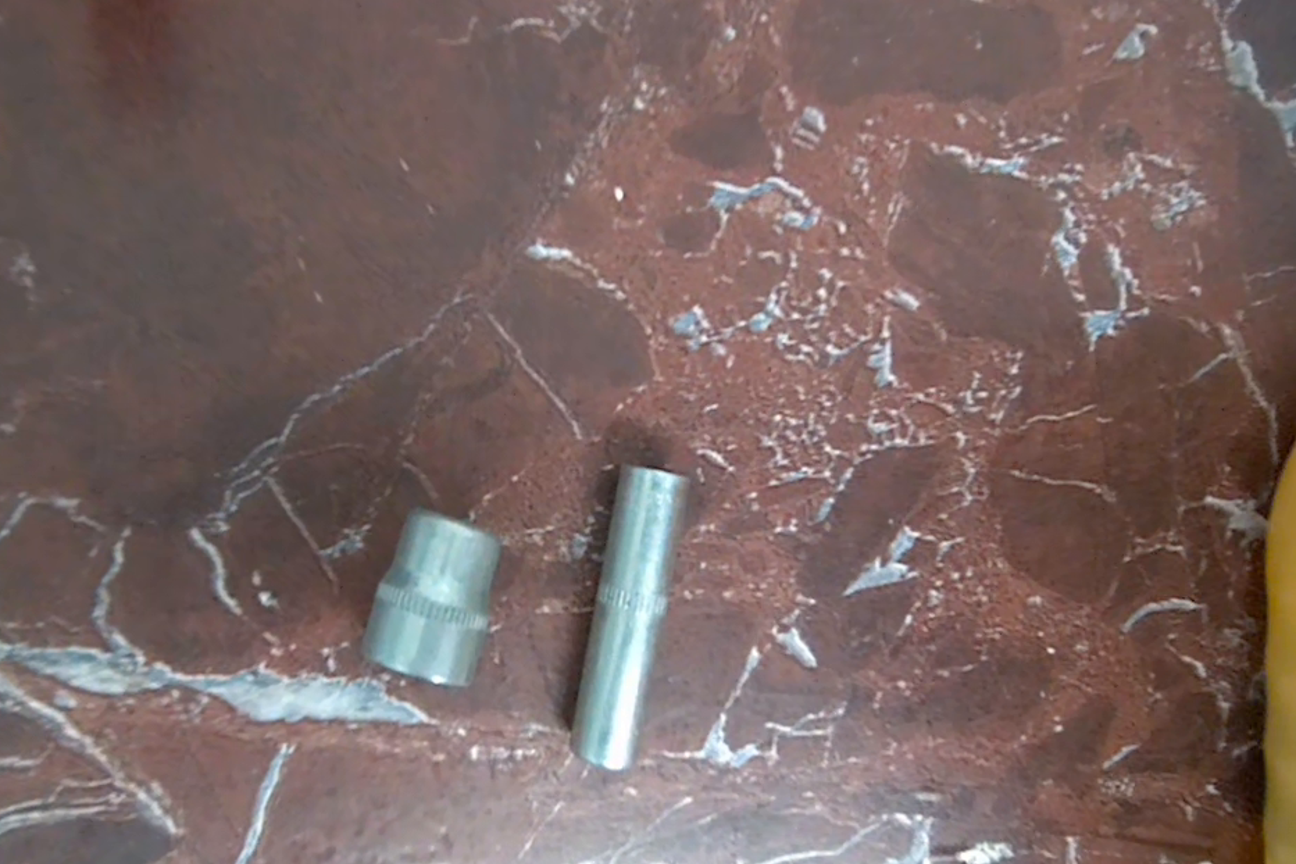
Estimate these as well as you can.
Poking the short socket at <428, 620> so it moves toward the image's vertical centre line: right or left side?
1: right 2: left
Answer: 2
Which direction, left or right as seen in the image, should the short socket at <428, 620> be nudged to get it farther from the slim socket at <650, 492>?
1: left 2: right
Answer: 1
